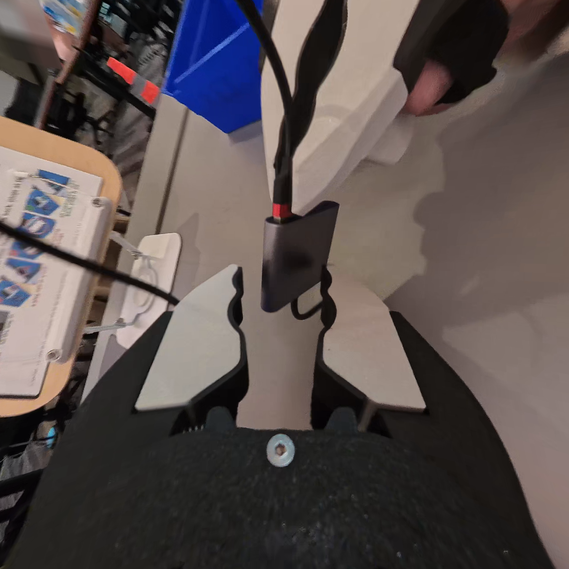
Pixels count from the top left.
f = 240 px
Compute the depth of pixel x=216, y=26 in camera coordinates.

37.2 centimeters

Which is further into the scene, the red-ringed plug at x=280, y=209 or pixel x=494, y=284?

pixel x=494, y=284

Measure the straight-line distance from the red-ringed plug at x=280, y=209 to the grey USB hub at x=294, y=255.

2.6 centimeters

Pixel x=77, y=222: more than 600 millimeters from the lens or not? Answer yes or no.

no

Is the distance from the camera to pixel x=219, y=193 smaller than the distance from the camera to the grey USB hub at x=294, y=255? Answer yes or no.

no

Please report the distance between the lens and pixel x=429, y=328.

18.0 centimeters

